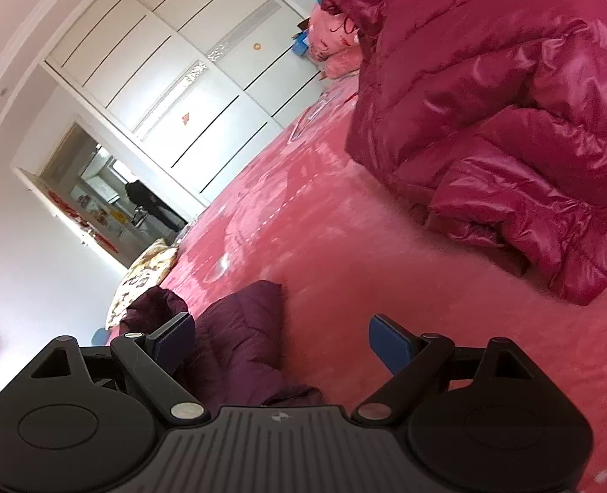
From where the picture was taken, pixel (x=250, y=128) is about 2.074 m away.
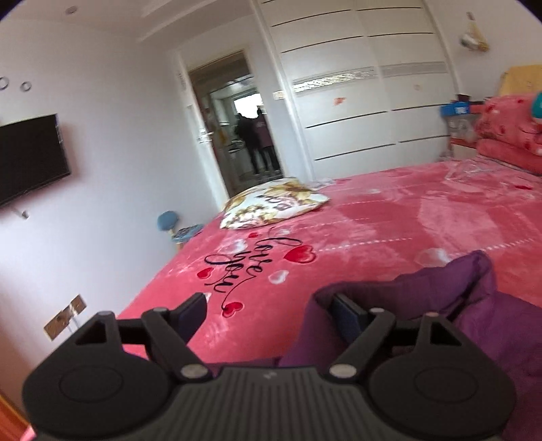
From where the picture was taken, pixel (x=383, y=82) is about 1.607 m away.
